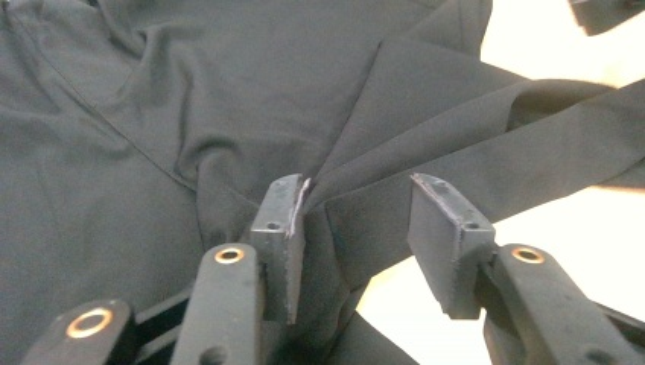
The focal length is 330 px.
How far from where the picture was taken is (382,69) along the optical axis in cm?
19.6

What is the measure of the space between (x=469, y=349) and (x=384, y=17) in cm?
22.7

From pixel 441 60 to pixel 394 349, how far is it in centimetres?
16.4

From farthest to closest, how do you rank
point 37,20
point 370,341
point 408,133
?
point 37,20
point 408,133
point 370,341

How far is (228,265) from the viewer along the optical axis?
0.216ft

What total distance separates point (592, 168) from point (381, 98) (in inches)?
4.37

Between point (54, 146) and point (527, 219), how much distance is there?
242 mm

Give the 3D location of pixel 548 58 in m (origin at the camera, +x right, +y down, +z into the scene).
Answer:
(0.159, -0.088, 0.231)

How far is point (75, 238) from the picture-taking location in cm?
14.6

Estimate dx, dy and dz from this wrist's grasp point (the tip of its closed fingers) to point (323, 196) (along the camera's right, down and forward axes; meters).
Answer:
(-0.009, -0.001, 0.026)

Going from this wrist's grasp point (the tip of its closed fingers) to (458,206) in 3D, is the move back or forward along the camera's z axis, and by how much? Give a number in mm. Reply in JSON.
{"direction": "back", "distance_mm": 31}

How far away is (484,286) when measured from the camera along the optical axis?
71 mm

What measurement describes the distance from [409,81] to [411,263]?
0.110 m

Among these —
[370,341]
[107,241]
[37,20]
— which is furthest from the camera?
[37,20]

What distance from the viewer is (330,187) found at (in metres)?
0.145

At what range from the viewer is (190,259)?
14.0 centimetres

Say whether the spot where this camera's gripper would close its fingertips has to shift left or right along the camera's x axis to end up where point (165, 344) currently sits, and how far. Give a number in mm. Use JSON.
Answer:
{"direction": "left", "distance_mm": 38}

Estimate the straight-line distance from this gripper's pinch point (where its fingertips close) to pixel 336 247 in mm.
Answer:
22

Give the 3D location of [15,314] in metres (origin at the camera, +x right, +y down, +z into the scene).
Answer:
(-0.120, 0.051, 0.128)

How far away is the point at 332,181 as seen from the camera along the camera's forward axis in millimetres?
149

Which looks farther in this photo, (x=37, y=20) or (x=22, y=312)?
(x=37, y=20)

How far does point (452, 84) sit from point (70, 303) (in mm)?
215

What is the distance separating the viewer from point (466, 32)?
0.235m

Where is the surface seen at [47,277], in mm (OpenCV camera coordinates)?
(-114, 39, 136)

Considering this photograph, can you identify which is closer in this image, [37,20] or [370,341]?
[370,341]

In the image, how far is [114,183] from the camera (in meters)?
0.162
